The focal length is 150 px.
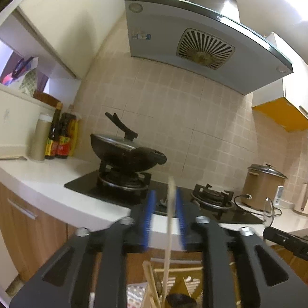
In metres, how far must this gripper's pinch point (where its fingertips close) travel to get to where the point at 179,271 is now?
0.112

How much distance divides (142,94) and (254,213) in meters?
0.909

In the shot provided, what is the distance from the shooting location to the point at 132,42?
2.246ft

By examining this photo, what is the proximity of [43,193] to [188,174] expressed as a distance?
79.2cm

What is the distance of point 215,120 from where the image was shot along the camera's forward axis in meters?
0.891

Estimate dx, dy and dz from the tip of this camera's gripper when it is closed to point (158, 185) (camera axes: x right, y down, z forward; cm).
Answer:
(1.0, 11.6, 56.9)

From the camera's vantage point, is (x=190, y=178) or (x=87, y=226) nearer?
(x=87, y=226)

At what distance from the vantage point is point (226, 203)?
1.942 feet

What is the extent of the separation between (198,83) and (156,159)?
0.818 meters

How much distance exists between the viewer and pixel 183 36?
586 mm

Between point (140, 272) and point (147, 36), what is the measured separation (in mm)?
1034

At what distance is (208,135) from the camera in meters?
0.892

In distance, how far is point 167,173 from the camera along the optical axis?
88.7cm

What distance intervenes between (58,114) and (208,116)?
87.6cm

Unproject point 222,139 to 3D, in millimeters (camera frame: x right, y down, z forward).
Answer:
(455, -100, 898)

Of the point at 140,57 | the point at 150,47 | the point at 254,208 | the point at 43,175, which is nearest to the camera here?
the point at 43,175

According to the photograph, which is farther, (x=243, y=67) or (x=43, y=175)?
(x=243, y=67)

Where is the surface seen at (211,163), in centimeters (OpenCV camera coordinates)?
(37.2, 6.2, 90.0)

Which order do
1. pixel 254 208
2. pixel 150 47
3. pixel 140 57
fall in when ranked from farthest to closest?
pixel 140 57, pixel 150 47, pixel 254 208

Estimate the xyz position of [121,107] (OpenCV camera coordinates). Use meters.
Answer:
(-0.206, -0.289, 0.857)

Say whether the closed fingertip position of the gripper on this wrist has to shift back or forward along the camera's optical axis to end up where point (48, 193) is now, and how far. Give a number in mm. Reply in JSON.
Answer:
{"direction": "forward", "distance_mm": 156}

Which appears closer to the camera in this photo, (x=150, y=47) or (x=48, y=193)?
(x=48, y=193)

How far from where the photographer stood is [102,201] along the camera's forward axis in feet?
1.196

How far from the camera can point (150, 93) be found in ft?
2.835

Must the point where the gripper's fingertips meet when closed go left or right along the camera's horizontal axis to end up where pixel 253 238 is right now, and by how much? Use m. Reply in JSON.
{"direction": "right", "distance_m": 0.046}

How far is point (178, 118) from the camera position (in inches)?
34.60

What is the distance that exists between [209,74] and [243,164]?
684 millimetres
